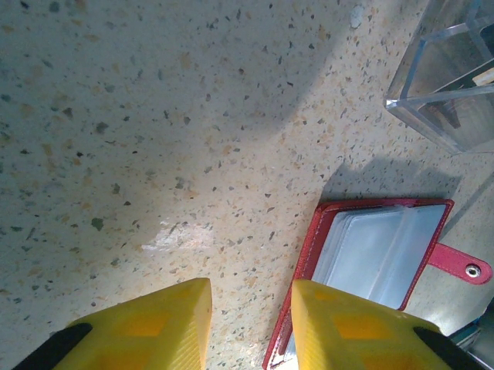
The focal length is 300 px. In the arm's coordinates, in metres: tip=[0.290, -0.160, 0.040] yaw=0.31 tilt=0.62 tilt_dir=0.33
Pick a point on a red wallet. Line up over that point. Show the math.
Red wallet: at (458, 264)
Spot straight below the gripper: (205, 245)
Offset right in the picture ≈ 0.200 m
Offset up in the picture ≈ -0.089 m
Picture right, in the arm's axes = (cos(yaw), sin(yaw)) = (cos(0.31), sin(0.31)) = (0.952, 0.305)
Picture up, in the arm's axes = (-sin(yaw), cos(yaw)) = (-0.305, 0.952)
Move = offset right * picture right + offset up * picture up = 0.200 * (0.952, 0.305) + (-0.089) * (-0.305, 0.952) = (0.218, -0.024) m
Goal = tip + move = (0.290, -0.160) + (0.218, -0.024) = (0.508, -0.184) m
Length of the move = sqrt(0.218^2 + (-0.024)^2) = 0.219 m
Lined up already (within 0.02 m)? 0.219 >= 0.02, so no
